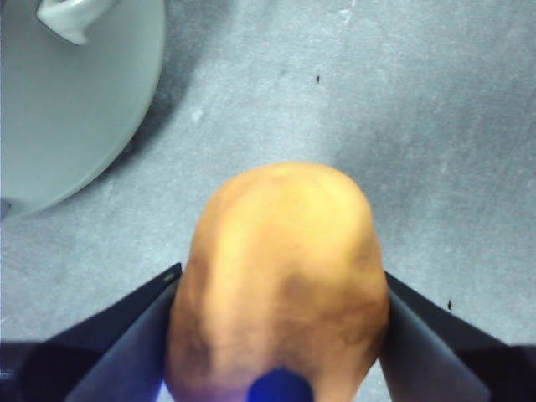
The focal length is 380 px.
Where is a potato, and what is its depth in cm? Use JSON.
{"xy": [281, 276], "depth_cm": 8.2}
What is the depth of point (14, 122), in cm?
16.9
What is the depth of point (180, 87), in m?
0.270
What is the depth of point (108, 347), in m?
0.079
